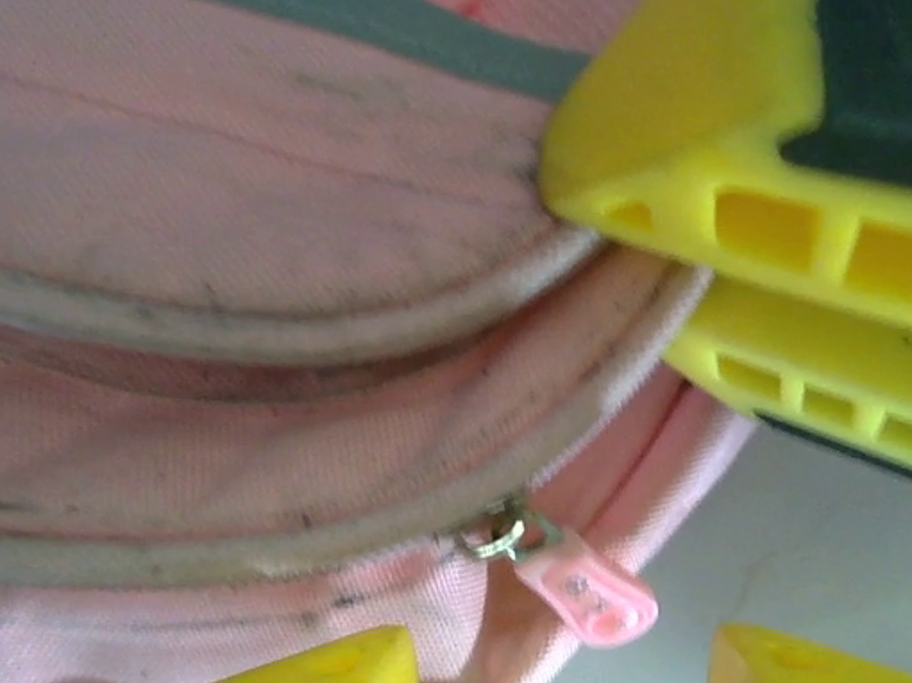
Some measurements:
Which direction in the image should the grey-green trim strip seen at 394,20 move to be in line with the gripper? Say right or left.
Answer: right
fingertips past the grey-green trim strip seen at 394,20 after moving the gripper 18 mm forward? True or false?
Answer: false
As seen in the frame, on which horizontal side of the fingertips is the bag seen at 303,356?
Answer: left
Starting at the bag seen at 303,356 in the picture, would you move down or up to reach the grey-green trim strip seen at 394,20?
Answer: up
